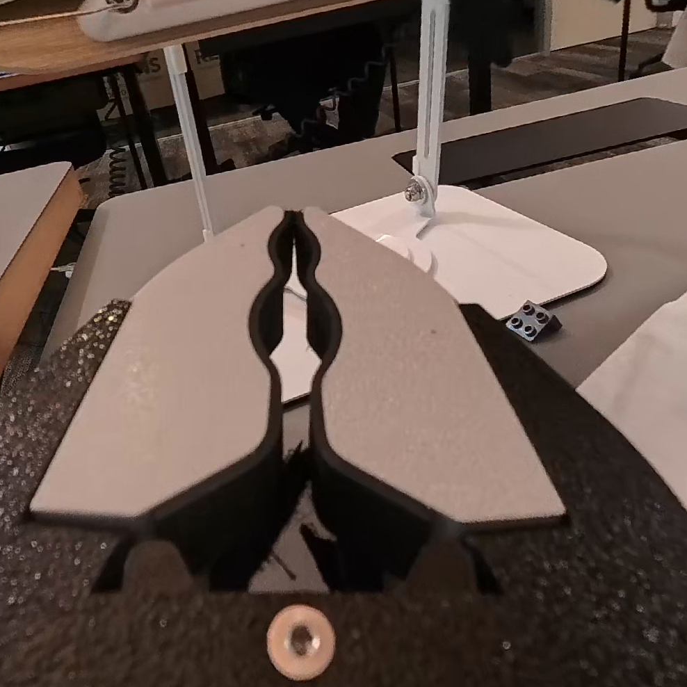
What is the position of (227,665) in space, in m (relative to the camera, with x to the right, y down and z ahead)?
(-0.010, 0.027, 0.053)

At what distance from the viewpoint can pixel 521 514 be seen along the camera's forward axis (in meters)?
0.071

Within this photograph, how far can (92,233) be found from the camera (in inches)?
17.28

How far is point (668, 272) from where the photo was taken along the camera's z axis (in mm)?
291

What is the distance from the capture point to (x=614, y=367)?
21.7 centimetres

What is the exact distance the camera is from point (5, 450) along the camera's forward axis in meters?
0.070

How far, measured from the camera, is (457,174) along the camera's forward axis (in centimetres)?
43.5

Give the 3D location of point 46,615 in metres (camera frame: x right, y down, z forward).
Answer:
(-0.029, 0.026, 0.057)

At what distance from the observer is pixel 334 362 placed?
0.284ft

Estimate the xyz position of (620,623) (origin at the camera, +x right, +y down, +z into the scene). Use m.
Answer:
(0.026, 0.026, 0.063)

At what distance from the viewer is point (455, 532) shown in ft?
0.225

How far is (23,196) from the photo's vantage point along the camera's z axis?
394 mm
